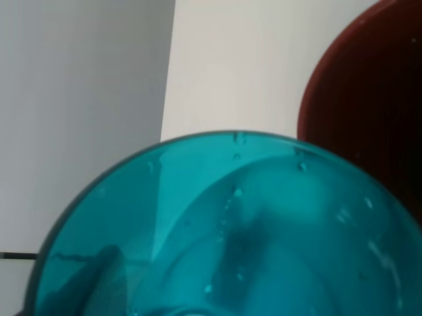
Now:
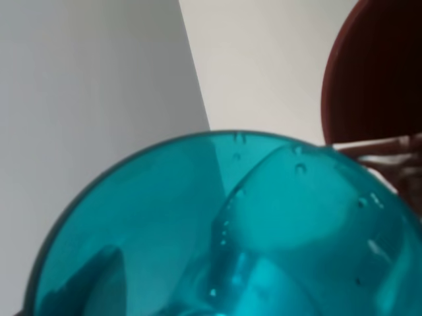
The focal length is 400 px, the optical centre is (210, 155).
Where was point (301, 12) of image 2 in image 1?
[294, 12]
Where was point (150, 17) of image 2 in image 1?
out of view
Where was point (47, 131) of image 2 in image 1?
out of view
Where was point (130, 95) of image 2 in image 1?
[91, 28]
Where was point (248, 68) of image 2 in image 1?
[223, 47]
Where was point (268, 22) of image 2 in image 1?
[259, 10]
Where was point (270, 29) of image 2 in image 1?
[257, 18]
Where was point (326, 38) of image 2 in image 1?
[308, 43]
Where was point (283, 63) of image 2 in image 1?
[259, 54]
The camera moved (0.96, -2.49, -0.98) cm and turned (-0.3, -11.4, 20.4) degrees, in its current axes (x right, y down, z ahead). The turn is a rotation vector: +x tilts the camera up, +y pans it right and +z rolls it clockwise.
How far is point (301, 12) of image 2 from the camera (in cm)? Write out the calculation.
In image 1: (294, 12)
Lens distortion: small
Without the rotation = (294, 12) rotated by (0.3, 11.4, -20.4) degrees = (320, -33)
Shift in y = -33 - 12 = -45 px
Pixels from centre = -33 - 155 = -188 px
Depth = (focal length * move down - pixels from centre * move ahead) / shift = (400 * (-2.49) - (-188) * (-0.98)) / (-45) = (-996 - 184.24) / (-45) = -1180.24 / (-45) = 26.2 cm
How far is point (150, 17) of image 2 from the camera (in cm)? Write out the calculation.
In image 1: out of view, so can't triangulate
Depth by eye: about 40.4 cm
